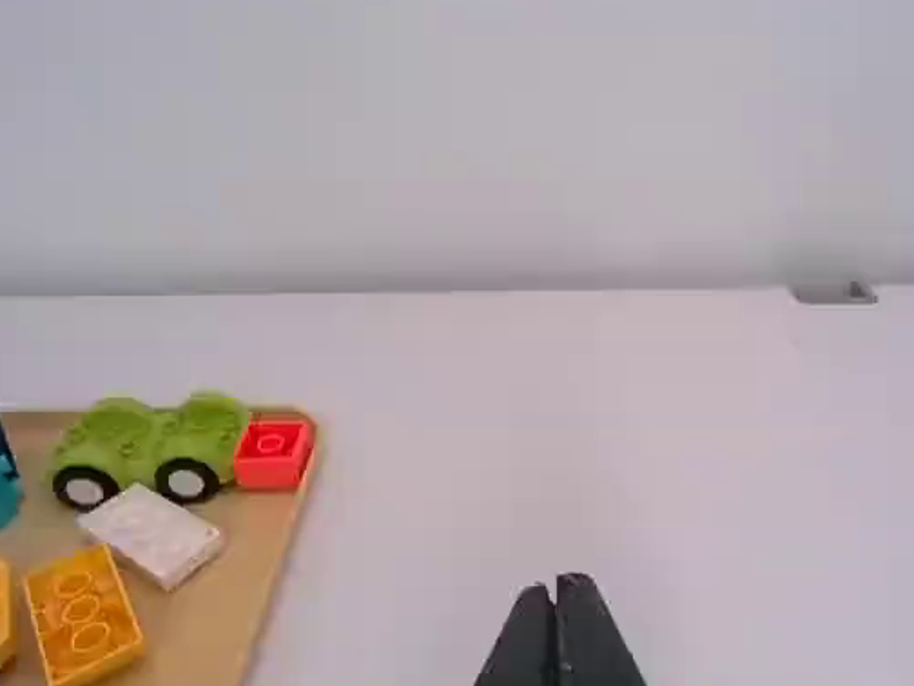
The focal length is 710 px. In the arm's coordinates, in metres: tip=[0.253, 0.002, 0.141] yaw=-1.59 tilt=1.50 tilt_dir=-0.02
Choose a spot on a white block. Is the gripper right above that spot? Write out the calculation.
White block: pixel (145, 527)
Where the gripper would land: below the image
Gap right in the image ≈ -0.193 m
Gap up in the image ≈ 0.181 m
Image right, in the arm's axes = (cos(yaw), sin(yaw)) = (cos(-1.59), sin(-1.59)) = (-0.019, -1.000)
Image up, in the arm's axes = (-sin(yaw), cos(yaw)) = (1.000, -0.019)
Move = gap right · image right + gap up · image up = -0.193 · (-0.019, -1.000) + 0.181 · (1.000, -0.019) = (0.185, 0.190) m
New position = tip + move = (0.253, 0.002) + (0.185, 0.190) = (0.438, 0.192) m
Distance to move = √(0.185² + 0.190²) = 0.265 m
Lined up (within 0.02 m)? 0.265 ≥ 0.02, so no
